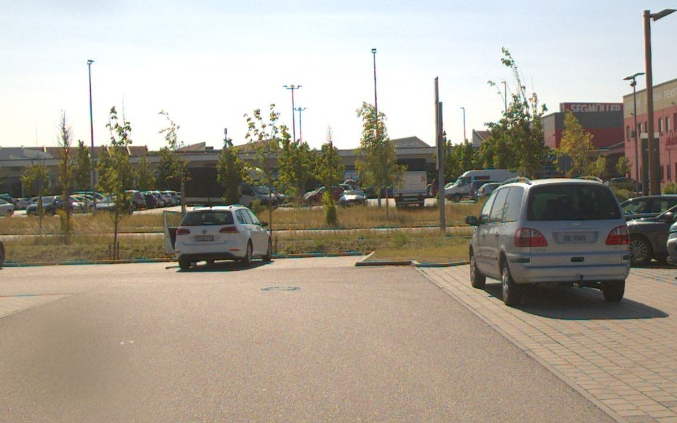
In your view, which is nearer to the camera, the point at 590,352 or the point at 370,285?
the point at 590,352

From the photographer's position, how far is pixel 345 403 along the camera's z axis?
7.55m

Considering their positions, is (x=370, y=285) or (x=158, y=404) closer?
(x=158, y=404)

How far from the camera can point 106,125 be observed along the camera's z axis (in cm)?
3369

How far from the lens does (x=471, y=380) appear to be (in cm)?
820

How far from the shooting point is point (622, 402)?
24.0 feet

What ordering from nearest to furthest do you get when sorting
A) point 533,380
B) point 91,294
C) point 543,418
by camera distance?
point 543,418 → point 533,380 → point 91,294

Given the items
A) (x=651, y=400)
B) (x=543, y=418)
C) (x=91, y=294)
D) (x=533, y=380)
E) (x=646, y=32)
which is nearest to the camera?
(x=543, y=418)

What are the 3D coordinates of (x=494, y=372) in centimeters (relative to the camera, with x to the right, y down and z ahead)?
(138, 136, 859)

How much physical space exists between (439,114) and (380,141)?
2160cm

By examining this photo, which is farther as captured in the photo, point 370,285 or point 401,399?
point 370,285

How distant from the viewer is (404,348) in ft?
32.7

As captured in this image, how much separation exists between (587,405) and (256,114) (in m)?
26.4

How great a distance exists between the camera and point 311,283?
59.3ft

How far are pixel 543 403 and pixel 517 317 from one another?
17.8ft

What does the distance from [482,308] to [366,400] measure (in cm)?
645

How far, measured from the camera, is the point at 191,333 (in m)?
11.2

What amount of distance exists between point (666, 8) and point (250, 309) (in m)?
16.6

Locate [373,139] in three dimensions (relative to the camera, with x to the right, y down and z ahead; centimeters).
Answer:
(223, -429, 6125)

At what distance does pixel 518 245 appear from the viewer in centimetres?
1348

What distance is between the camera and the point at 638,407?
7.02m

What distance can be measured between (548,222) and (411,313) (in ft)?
7.40

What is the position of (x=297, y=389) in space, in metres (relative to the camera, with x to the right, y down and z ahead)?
(-0.32, 1.34, 7.86)
